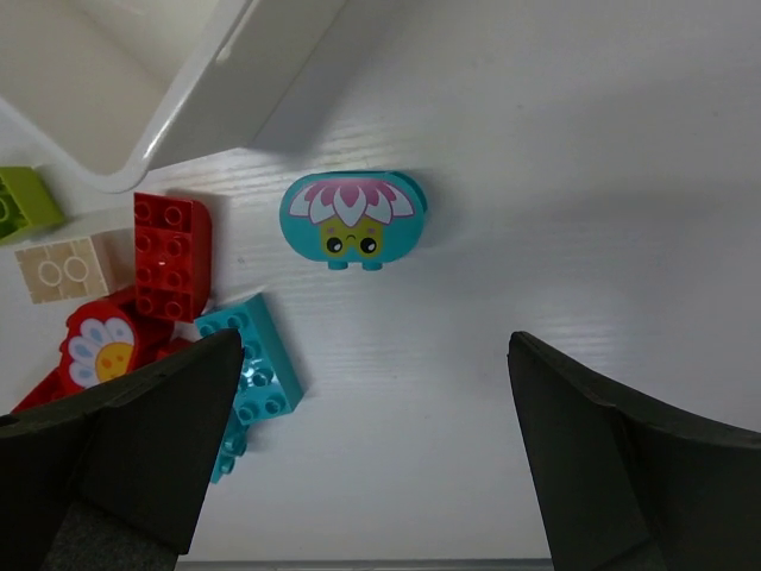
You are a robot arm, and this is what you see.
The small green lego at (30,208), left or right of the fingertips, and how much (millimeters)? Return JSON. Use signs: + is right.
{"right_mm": -179}

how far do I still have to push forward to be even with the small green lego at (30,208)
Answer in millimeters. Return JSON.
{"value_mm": 98}

